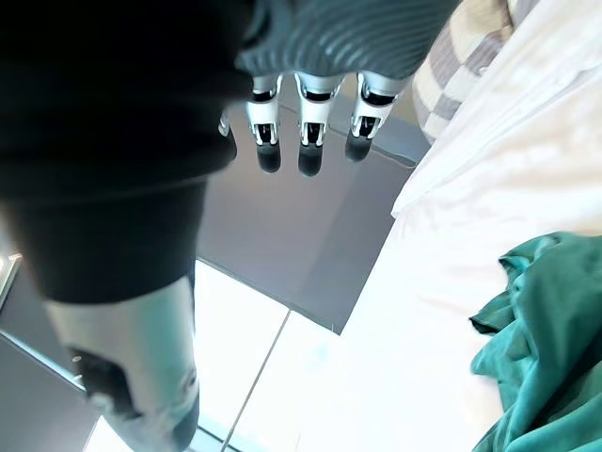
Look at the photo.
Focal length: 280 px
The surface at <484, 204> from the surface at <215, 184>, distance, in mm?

1386 mm

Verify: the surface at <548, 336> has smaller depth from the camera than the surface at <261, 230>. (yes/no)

yes

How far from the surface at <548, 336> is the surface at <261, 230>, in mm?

1430 mm

